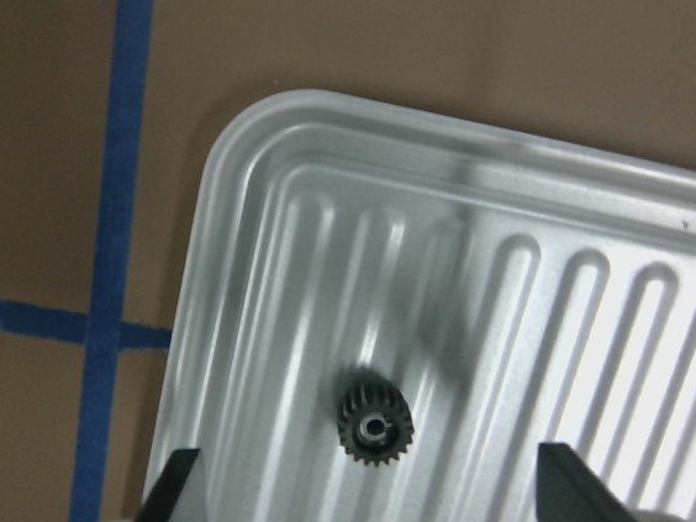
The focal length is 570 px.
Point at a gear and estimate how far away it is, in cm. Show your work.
Position in the image: (375, 421)
Endpoints: (375, 380), (375, 465)
Apparent span = 465 - 380 = 85 px
Actual span ≈ 2.4 cm
Distance = focal length * actual span / apparent span = 570 * 2.4 / 85 = 16.1 cm
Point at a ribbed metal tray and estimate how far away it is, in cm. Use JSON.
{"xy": [521, 278], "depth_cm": 16.4}
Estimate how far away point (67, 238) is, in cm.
16.8
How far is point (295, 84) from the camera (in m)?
0.158
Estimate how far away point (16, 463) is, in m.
0.181
